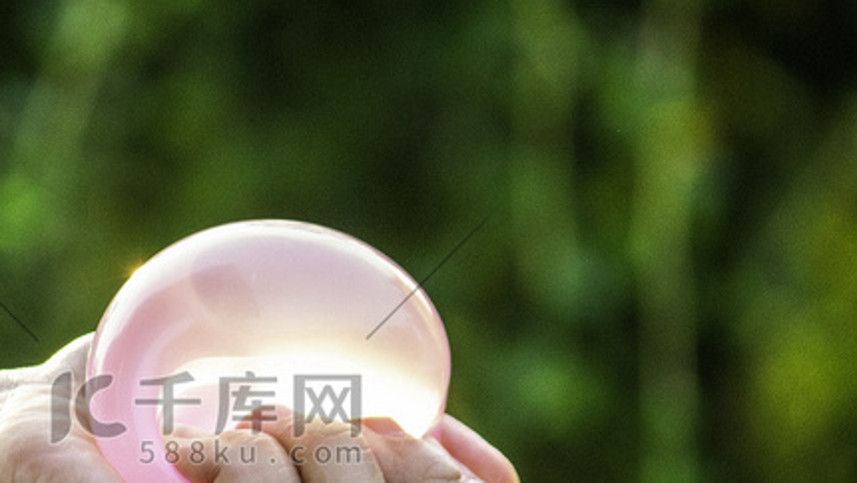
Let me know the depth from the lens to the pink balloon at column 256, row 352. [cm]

The camera is 36 centimetres from the pink balloon at column 256, row 352.

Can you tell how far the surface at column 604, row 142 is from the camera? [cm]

It's 49 centimetres away.

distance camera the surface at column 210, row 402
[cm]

36 centimetres, roughly.

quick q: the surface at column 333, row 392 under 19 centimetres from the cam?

No

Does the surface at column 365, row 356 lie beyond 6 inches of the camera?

Yes

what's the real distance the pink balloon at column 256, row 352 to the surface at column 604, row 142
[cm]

~17 centimetres

